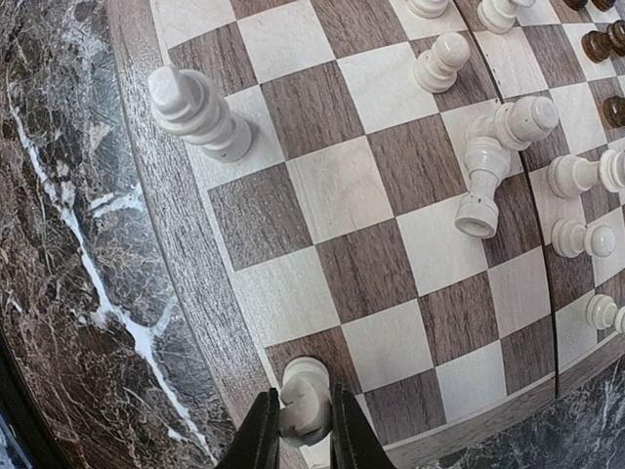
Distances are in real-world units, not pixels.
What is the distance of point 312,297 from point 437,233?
0.050 meters

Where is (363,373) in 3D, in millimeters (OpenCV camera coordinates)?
(23, 52, 118)

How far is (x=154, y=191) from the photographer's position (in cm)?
11.6

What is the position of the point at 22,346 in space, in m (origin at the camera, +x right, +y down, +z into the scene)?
(-0.175, 0.069, 0.150)

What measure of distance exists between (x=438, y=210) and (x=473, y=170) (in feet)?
0.067

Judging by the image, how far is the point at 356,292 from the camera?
0.116 metres

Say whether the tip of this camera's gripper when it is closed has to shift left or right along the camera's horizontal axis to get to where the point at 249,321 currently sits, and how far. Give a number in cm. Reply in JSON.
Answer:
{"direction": "left", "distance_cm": 2.0}

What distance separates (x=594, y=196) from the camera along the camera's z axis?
11.0cm

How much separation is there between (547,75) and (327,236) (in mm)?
120

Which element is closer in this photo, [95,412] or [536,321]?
[536,321]

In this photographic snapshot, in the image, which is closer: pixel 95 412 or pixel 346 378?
pixel 346 378

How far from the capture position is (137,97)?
114 mm

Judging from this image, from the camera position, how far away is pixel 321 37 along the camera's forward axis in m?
0.110

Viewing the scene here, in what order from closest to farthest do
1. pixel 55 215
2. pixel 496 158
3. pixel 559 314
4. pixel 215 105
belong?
pixel 215 105 < pixel 496 158 < pixel 559 314 < pixel 55 215

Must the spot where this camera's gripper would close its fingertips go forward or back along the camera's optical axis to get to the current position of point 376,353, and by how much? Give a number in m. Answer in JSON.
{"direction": "forward", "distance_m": 0.024}

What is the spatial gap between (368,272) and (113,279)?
0.119 m

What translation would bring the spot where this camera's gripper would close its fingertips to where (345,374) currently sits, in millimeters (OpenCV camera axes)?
(15, 1, 25)

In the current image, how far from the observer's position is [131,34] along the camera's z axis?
4.41 inches

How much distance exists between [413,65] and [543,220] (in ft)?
0.262

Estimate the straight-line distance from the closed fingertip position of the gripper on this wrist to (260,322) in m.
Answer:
0.036

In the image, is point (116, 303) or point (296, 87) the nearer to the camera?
point (296, 87)

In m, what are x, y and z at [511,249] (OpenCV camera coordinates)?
(0.081, 0.006, 0.113)

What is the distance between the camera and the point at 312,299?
0.117 meters

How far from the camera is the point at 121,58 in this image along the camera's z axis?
113 millimetres

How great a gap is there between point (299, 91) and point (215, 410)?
15.0 centimetres

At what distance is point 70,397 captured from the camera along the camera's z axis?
151 millimetres

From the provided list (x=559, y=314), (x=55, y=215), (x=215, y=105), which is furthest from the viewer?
(x=55, y=215)
